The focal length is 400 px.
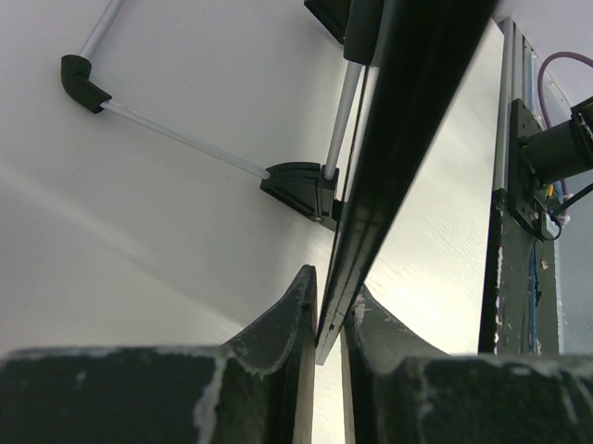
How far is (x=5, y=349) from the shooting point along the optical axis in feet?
0.474

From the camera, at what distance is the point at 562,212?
0.468 metres

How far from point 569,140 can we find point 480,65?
0.146 meters

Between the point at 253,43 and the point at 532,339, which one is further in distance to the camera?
the point at 532,339

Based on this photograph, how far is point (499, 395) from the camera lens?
3.0cm

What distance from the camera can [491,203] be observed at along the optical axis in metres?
0.397

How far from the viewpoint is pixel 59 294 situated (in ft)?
0.518

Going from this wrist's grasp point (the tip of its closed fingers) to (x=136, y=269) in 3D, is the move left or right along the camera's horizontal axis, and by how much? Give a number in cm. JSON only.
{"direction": "left", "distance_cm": 7.9}

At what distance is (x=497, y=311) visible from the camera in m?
0.337

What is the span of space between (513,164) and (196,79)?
0.357 meters

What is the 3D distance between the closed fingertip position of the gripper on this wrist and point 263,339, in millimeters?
69

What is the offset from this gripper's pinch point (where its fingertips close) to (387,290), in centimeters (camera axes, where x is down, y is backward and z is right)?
(2.7, -11.5, 4.9)

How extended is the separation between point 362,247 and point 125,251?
13.8cm

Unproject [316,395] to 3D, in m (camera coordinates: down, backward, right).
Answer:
(0.091, -0.208, 0.011)

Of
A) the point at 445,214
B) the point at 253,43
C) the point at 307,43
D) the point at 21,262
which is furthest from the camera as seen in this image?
the point at 445,214

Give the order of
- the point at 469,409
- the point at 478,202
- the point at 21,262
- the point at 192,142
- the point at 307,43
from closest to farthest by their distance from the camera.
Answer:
the point at 469,409 < the point at 21,262 < the point at 192,142 < the point at 307,43 < the point at 478,202

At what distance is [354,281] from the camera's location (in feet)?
0.253

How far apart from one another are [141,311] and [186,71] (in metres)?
0.127

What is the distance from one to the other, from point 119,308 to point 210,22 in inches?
6.69

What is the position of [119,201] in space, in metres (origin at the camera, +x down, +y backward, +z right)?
(-0.009, -0.181, -0.076)

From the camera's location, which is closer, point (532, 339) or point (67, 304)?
point (67, 304)

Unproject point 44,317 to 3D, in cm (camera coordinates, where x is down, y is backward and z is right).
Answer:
(3.5, -15.3, -9.1)

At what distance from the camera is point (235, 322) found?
7.67 inches

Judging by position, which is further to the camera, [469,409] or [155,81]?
[155,81]

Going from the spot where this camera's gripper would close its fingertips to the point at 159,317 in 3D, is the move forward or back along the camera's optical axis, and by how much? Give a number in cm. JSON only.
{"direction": "forward", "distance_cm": 2.7}

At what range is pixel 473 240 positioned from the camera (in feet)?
1.145

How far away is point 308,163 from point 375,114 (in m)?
0.199
